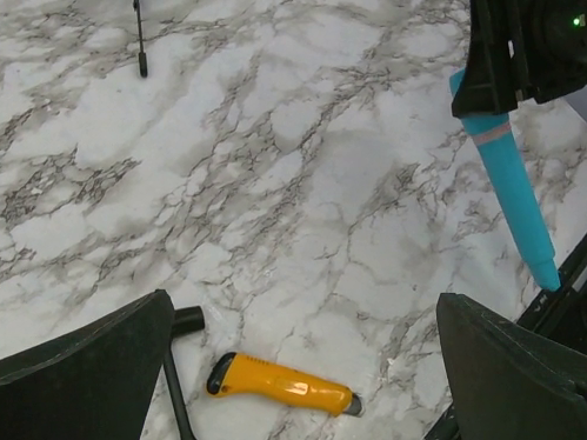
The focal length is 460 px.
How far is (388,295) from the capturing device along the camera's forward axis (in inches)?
18.32

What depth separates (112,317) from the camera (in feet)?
0.407

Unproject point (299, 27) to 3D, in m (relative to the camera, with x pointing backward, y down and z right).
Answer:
(-0.579, -0.235, 0.008)

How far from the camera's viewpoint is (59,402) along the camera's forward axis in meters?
0.089

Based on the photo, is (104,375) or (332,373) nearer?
(104,375)

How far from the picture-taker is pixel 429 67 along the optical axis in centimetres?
61.3

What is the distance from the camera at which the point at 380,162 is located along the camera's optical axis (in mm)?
530

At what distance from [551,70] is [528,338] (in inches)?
11.92

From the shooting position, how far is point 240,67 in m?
0.532

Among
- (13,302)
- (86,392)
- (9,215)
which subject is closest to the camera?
(86,392)

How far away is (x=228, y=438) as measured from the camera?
0.377 meters

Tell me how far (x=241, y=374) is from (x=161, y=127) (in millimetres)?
258

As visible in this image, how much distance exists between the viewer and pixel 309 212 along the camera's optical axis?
480 millimetres

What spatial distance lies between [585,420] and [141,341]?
0.356 ft

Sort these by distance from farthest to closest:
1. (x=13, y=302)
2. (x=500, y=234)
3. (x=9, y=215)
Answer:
(x=500, y=234)
(x=9, y=215)
(x=13, y=302)

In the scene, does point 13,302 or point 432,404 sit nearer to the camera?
point 13,302

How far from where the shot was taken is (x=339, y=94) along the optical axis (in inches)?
21.81

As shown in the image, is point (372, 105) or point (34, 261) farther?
point (372, 105)

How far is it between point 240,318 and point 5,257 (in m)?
0.200

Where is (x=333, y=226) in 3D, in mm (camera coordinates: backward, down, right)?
(-481, 7, 42)

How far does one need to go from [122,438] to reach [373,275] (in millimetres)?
376

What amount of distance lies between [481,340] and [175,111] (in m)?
0.442

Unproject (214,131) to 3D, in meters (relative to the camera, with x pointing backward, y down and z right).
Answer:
(-0.491, -0.091, -0.081)
